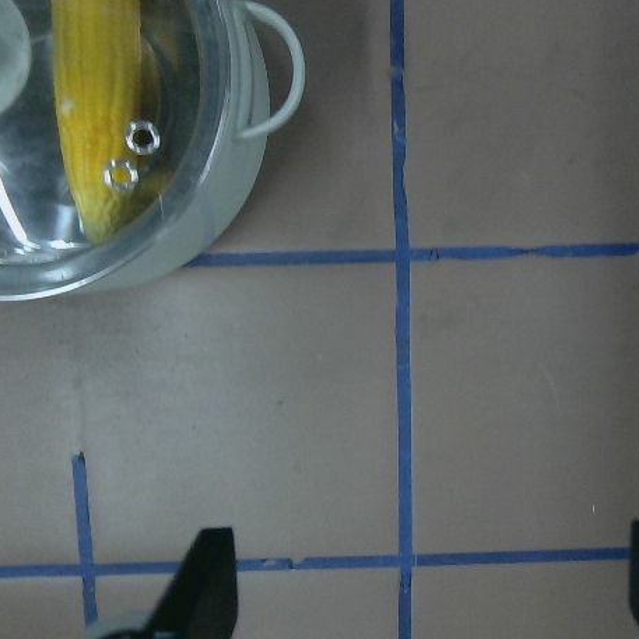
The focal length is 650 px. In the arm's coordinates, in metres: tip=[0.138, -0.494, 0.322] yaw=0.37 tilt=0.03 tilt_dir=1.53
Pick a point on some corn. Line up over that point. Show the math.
Corn: at (95, 2)
Going straight down, the gripper lands at: (393, 354)
Offset right in the image ≈ -0.167 m
Offset up in the image ≈ 0.218 m
Image right, in the arm's axes = (cos(yaw), sin(yaw)) = (cos(0.37), sin(0.37)) = (0.932, 0.362)
Image up, in the arm's axes = (-sin(yaw), cos(yaw)) = (-0.362, 0.932)
Move = offset right · image right + offset up · image up = -0.167 · (0.932, 0.362) + 0.218 · (-0.362, 0.932) = (-0.235, 0.143) m
New position = tip + move = (0.138, -0.494) + (-0.235, 0.143) = (-0.097, -0.351) m
Length of the move = √((-0.235)² + 0.143²) = 0.275 m
Lined up already (within 0.02 m)? 0.275 ≥ 0.02, so no
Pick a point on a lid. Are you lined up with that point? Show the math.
Lid: at (80, 79)
Going straight down, the gripper lands at: (393, 354)
Offset right in the image ≈ -0.177 m
Offset up in the image ≈ 0.176 m
Image right, in the arm's axes = (cos(yaw), sin(yaw)) = (cos(0.37), sin(0.37)) = (0.932, 0.362)
Image up, in the arm's axes = (-sin(yaw), cos(yaw)) = (-0.362, 0.932)
Move = offset right · image right + offset up · image up = -0.177 · (0.932, 0.362) + 0.176 · (-0.362, 0.932) = (-0.229, 0.100) m
New position = tip + move = (0.138, -0.494) + (-0.229, 0.100) = (-0.091, -0.394) m
Length of the move = √((-0.229)² + 0.100²) = 0.250 m
Lined up (within 0.02 m)? 0.250 ≥ 0.02, so no
